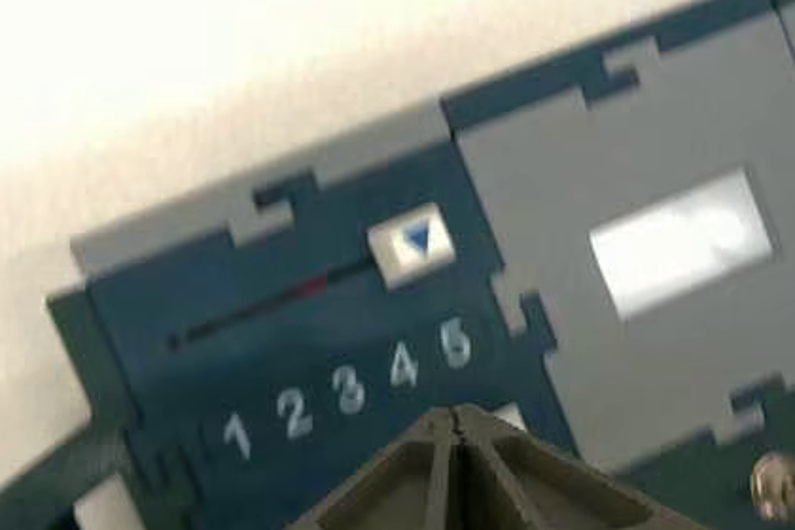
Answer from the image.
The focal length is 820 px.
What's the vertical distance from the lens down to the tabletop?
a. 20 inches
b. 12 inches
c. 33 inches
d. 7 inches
b

